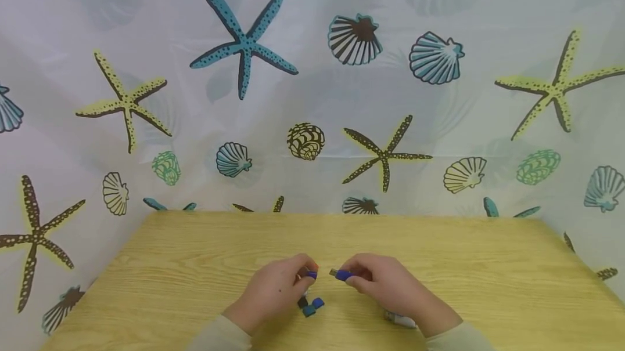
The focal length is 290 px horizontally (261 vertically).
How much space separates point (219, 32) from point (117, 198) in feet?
1.487

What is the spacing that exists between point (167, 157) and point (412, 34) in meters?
0.587

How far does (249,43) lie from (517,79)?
0.495 meters

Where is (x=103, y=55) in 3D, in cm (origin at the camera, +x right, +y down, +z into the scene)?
(-38.4, -24.5, 51.6)

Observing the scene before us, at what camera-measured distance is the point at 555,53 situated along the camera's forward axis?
512 millimetres

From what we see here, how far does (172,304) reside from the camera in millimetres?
536

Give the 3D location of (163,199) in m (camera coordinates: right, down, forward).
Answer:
(-0.388, 0.069, 0.748)

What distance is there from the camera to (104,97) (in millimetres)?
525

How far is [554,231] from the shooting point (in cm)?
70.5

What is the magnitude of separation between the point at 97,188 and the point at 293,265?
43.8 cm

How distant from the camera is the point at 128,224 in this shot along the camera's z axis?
676mm

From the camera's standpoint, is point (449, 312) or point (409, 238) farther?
point (409, 238)

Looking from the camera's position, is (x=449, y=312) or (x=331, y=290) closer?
(x=449, y=312)

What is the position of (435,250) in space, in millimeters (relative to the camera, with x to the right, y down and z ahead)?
(268, 181, 650)

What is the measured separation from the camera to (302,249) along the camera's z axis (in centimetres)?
66.3

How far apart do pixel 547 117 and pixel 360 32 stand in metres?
0.414

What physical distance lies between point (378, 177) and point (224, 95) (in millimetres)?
391

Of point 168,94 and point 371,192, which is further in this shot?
point 371,192

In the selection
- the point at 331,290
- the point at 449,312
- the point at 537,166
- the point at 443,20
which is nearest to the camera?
the point at 449,312

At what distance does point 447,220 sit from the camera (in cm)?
73.3

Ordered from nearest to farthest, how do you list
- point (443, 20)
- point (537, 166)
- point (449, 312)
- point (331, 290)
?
point (449, 312) → point (443, 20) → point (331, 290) → point (537, 166)

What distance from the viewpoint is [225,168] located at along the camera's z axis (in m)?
0.671

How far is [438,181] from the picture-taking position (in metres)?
0.685
